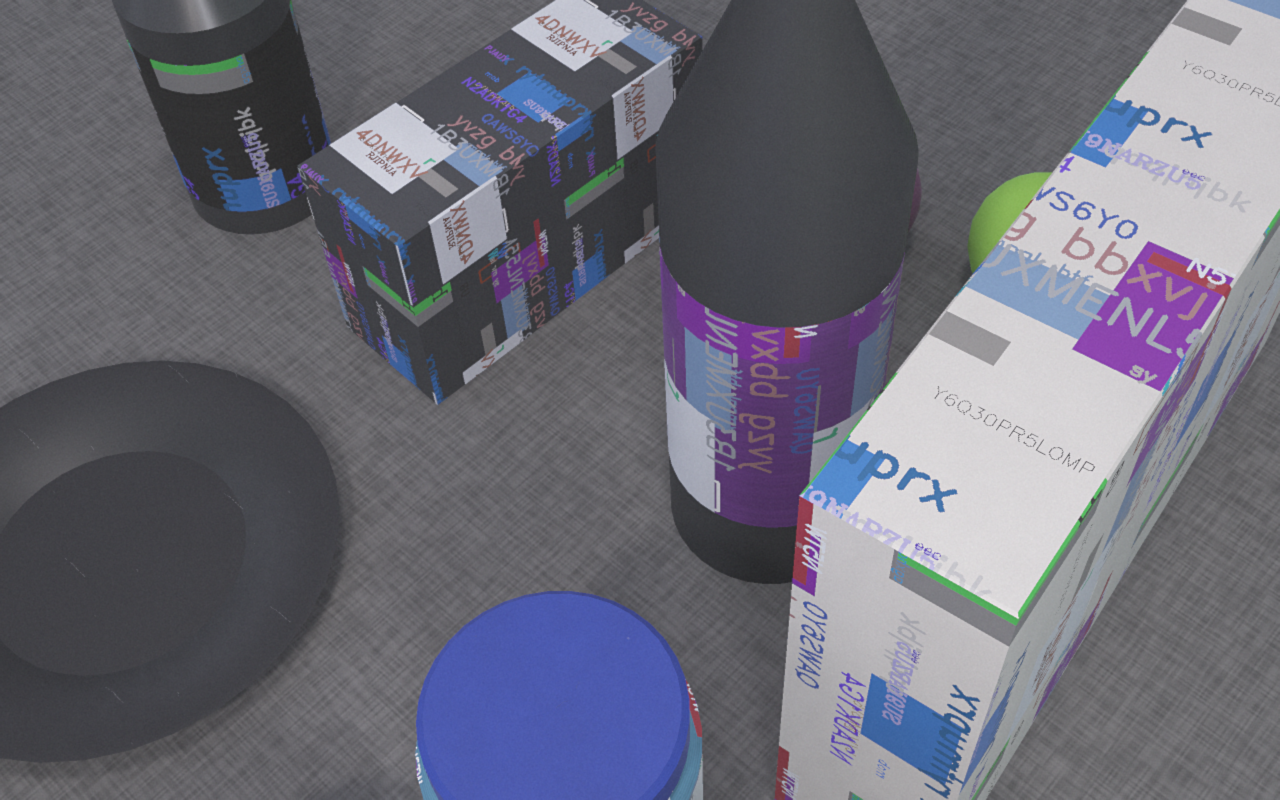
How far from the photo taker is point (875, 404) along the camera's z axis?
36.3cm

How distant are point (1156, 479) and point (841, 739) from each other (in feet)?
0.440

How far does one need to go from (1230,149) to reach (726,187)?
141 millimetres

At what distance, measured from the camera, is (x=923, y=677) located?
0.373m

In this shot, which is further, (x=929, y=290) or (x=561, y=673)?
(x=929, y=290)

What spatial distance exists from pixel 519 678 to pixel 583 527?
7.65 inches

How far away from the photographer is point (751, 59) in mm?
384

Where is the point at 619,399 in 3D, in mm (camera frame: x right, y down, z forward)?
(-8, 0, 609)

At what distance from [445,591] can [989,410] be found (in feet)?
0.861

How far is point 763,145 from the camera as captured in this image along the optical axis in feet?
1.288

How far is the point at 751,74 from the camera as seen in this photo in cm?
38.5

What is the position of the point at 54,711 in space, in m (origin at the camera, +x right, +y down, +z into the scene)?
(-0.207, 0.110, 0.522)

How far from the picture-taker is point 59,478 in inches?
23.27

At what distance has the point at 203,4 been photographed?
22.84 inches

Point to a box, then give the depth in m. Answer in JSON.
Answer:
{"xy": [500, 187], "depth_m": 0.557}

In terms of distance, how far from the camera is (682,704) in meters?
0.373

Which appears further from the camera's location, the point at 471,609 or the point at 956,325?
the point at 471,609
